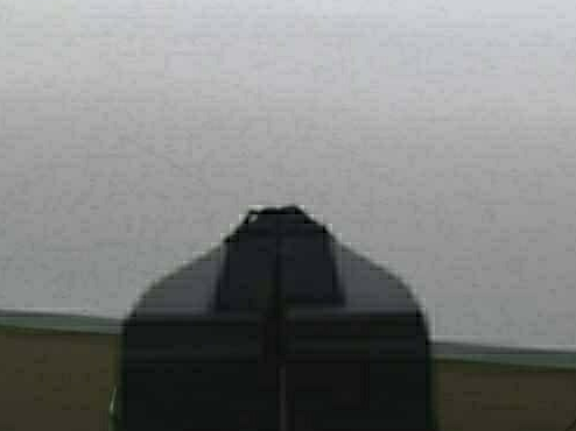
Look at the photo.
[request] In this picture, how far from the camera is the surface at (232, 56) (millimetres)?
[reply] Looks like 664 mm.
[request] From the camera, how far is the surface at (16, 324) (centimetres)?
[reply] Around 54.3 cm.
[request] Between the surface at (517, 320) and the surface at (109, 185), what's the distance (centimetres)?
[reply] Looks like 32.6 cm.
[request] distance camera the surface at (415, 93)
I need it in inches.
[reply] The depth is 25.1 in.
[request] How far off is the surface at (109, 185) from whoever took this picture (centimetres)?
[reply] The camera is 59.5 cm from the surface at (109, 185).
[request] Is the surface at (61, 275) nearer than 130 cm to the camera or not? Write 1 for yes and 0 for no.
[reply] 1
